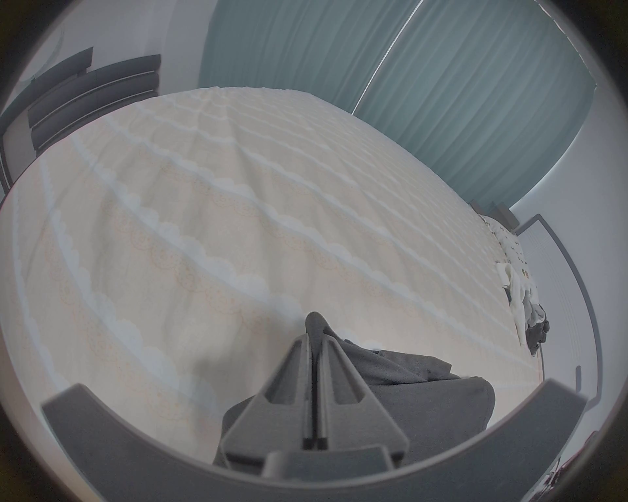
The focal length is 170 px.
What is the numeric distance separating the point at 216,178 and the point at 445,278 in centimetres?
35.1

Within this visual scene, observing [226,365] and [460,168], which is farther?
[460,168]

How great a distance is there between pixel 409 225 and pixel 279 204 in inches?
8.93

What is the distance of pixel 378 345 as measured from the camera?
0.426 feet

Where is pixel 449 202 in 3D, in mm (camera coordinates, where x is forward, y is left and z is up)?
(587, -580, 207)

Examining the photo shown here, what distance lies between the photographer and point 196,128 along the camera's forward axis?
0.20 m

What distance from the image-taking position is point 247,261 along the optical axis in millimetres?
126

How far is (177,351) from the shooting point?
0.248 ft

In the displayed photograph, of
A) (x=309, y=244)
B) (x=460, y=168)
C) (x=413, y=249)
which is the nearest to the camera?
(x=309, y=244)

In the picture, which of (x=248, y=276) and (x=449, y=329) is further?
(x=449, y=329)

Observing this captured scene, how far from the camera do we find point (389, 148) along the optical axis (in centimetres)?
62.4

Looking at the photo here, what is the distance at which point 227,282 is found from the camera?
112 millimetres

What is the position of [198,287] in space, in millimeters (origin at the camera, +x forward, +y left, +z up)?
(101, 78, -25)

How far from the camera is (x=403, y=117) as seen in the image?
3.195 feet

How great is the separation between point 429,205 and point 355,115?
45.37 inches

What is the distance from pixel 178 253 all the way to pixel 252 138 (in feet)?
0.72

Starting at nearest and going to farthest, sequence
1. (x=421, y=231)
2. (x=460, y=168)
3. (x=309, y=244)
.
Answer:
(x=309, y=244) → (x=421, y=231) → (x=460, y=168)

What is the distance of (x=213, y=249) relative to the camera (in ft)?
0.39

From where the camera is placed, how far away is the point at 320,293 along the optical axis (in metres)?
0.14

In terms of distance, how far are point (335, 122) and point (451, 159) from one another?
1205 mm

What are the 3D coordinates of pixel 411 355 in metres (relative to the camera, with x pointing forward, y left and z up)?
(0.129, -0.092, -0.097)

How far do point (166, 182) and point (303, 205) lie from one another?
0.15 metres
